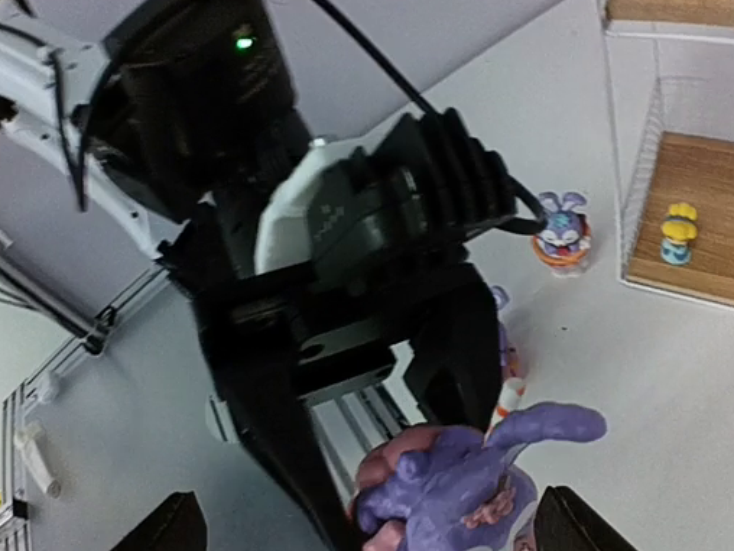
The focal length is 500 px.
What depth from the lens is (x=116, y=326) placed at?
677 millimetres

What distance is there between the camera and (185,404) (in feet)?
1.730

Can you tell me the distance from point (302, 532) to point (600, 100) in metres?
0.565

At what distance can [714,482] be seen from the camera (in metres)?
0.271

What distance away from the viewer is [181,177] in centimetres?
20.4

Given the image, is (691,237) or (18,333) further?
(18,333)

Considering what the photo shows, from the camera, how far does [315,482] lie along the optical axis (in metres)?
0.137

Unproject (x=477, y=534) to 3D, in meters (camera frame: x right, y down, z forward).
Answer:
(0.026, 0.061, 0.105)

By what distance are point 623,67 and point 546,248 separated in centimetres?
33.8

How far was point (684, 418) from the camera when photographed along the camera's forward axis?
1.009 ft

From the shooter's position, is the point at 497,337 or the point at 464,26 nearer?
the point at 497,337

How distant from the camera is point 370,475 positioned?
142 mm

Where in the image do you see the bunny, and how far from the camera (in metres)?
[463,514], 0.108 metres

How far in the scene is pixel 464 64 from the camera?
71.9 centimetres

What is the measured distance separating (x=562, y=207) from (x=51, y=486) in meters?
0.670

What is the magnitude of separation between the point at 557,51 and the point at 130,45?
63.5 cm

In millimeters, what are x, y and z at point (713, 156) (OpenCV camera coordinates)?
(344, -117, 402)

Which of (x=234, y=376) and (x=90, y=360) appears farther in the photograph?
(x=90, y=360)
